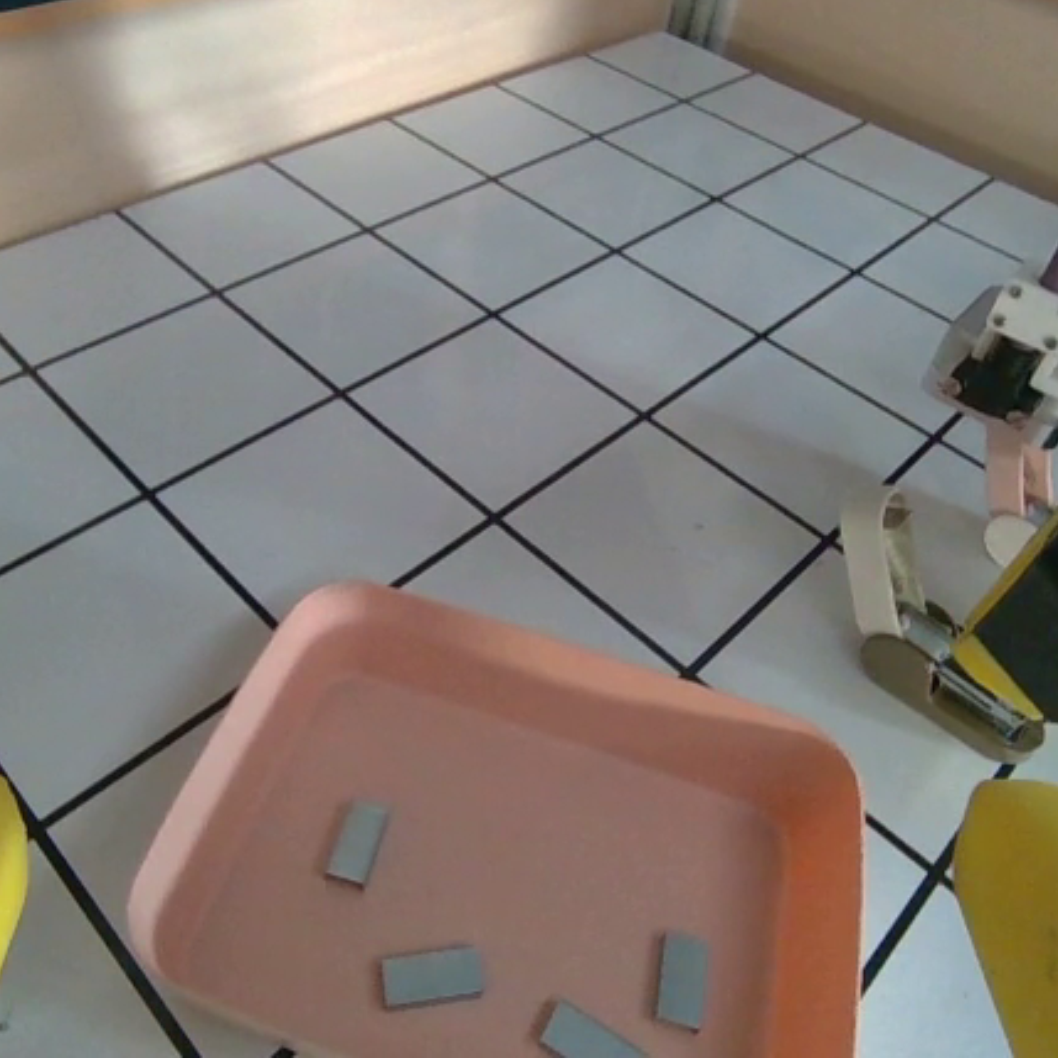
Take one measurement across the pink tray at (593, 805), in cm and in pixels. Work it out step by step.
True size: about 18.4 cm
Opposite edges: (192, 771), (857, 976)
Apparent size = sqrt((857 - 192)^2 + (976 - 771)^2) = 696 px
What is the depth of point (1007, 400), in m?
0.269
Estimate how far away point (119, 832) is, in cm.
29.8
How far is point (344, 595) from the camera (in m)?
0.318
